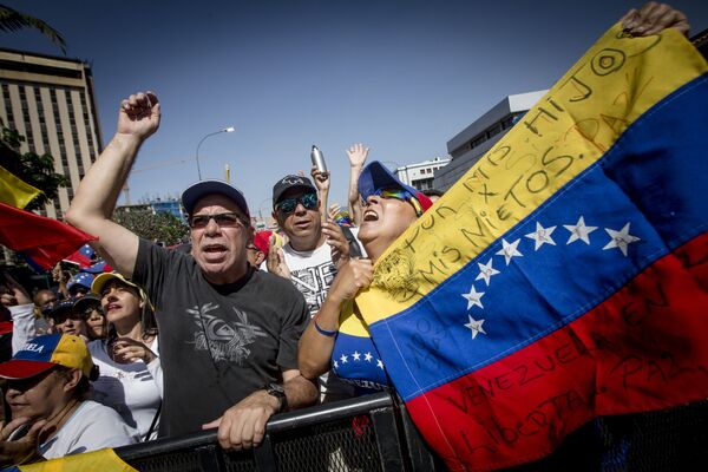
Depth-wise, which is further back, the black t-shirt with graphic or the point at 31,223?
the point at 31,223
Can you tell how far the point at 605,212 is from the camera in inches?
29.1 in
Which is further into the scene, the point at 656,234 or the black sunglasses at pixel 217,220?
the black sunglasses at pixel 217,220
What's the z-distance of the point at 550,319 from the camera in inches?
30.7 in
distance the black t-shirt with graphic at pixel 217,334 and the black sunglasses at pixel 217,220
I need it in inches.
12.2 in
